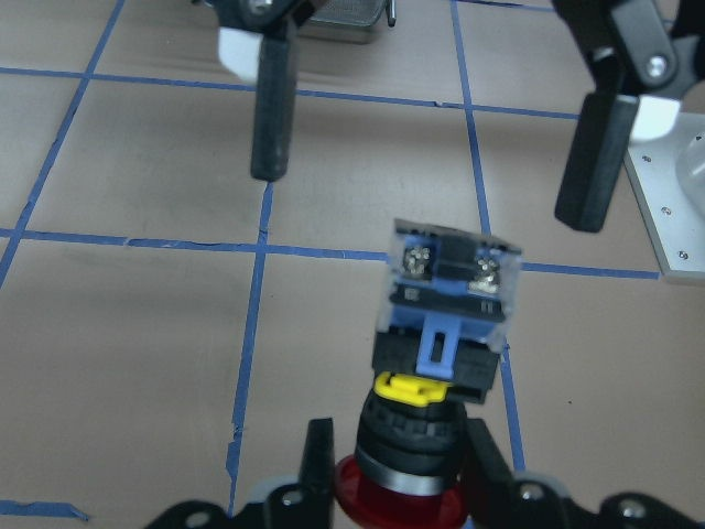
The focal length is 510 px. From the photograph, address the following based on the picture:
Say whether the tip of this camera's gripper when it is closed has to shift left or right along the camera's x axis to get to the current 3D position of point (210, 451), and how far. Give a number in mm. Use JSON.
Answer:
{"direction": "left", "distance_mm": 129}

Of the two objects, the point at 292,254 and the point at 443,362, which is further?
the point at 292,254

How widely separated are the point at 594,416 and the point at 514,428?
0.076m

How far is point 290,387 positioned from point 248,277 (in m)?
0.119

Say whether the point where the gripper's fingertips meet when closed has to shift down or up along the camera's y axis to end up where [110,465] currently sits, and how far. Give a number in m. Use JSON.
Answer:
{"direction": "down", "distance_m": 0.099}

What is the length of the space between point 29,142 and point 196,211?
20.9cm

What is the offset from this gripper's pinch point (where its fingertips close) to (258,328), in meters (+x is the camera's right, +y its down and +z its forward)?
(-0.102, 0.000, 0.311)

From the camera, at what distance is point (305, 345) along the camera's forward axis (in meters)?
0.467

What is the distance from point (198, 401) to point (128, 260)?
0.530ft

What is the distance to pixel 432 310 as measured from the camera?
0.384ft

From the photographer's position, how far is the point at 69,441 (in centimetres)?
40.6

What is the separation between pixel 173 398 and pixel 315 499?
356 millimetres

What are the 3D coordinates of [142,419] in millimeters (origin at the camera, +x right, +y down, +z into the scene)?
(-175, 126, 420)

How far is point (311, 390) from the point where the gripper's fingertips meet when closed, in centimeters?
29.5

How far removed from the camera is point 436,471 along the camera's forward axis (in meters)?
0.126

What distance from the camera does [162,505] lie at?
0.389 m

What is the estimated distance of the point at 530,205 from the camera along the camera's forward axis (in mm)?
579

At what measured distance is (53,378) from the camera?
430 millimetres

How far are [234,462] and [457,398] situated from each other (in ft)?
1.099

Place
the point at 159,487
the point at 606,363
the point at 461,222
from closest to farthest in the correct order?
the point at 159,487
the point at 606,363
the point at 461,222

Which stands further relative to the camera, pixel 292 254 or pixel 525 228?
pixel 525 228

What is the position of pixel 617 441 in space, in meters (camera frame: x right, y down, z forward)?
(0.230, 0.153, 0.447)

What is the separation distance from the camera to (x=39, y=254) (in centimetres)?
48.9

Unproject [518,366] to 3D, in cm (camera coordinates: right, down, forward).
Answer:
(15.1, 9.3, 47.6)

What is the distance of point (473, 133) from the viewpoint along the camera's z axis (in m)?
0.632

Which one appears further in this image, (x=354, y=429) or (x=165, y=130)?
(x=165, y=130)

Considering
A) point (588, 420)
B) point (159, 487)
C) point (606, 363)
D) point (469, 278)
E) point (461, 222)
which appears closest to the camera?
point (469, 278)
